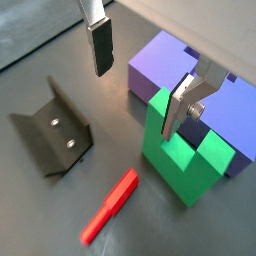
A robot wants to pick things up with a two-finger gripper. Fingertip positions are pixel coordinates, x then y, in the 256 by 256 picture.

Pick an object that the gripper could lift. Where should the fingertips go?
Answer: [[102, 192], [121, 221]]

